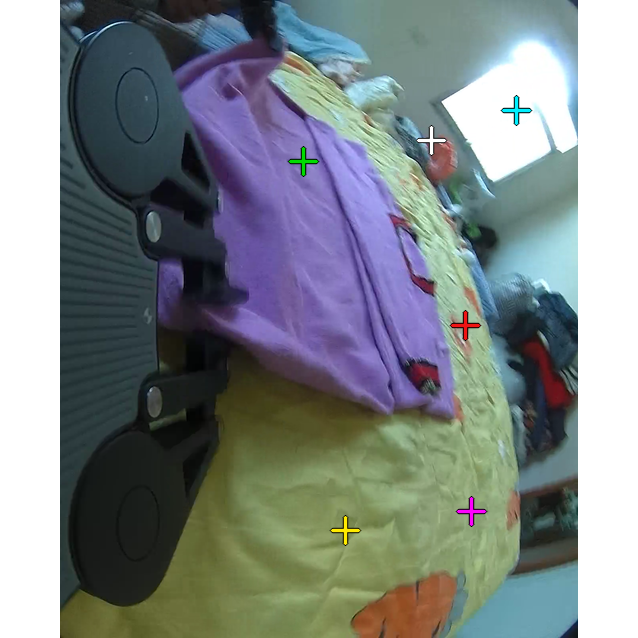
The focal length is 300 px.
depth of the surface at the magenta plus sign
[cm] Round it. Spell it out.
twenty-eight centimetres
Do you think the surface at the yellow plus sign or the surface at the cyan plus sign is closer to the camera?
the surface at the yellow plus sign
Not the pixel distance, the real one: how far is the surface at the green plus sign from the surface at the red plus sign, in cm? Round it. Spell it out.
forty-seven centimetres
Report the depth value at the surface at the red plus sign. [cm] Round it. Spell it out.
fifty-eight centimetres
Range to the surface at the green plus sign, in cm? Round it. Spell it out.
thirty-one centimetres
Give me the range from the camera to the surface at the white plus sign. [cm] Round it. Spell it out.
one hundred fifty-eight centimetres
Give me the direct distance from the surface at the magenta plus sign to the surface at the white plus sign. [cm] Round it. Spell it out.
one hundred ninety-nine centimetres
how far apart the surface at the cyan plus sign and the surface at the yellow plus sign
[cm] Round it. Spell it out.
three hundred eighteen centimetres
